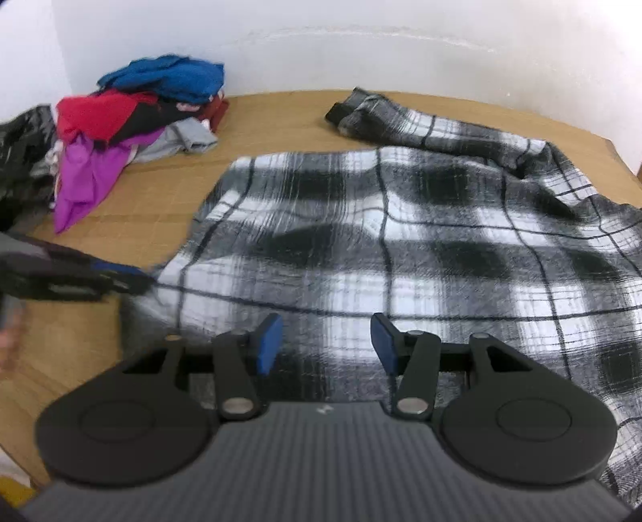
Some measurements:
Operator: What's the difference between how far point (112, 317) is and how far point (194, 452) is from the camera in cm?
Robot: About 19.3 cm.
Operator: How far is point (194, 316) from where the picture was taken in cm?
Robot: About 22.8 cm.
Operator: Looking at this photo, what's the depth of point (160, 361) in cm?
Robot: About 8.1 cm.
Operator: What is the distance between the camera and point (198, 486) in cm?
Robot: About 3.7 cm.
Operator: what is distance of point (439, 477) to the camera
(in cm)
Robot: About 3.9 cm.
Operator: Guess how far point (479, 494) is from the lens. (in cm)
Robot: About 3.4 cm.
Operator: Can you measure point (198, 486) to point (160, 361) in cm?
Robot: About 5.4 cm.
